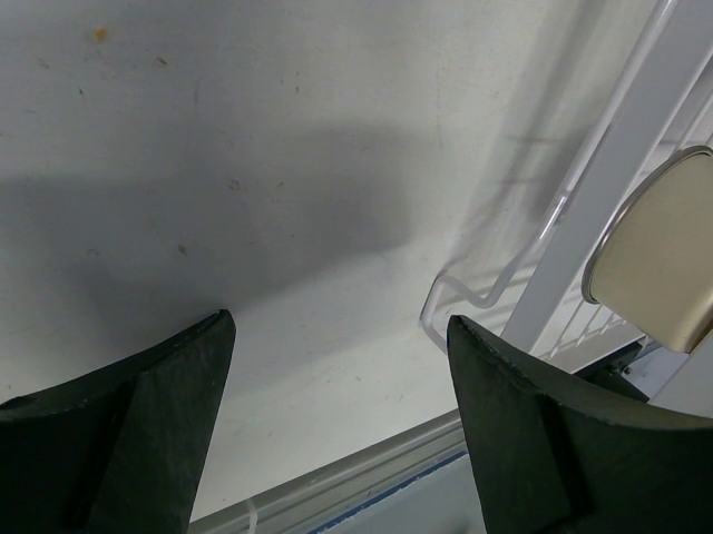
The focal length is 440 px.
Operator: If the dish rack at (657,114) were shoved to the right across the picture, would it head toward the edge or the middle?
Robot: the edge
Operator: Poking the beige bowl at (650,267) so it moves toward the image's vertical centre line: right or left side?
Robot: right
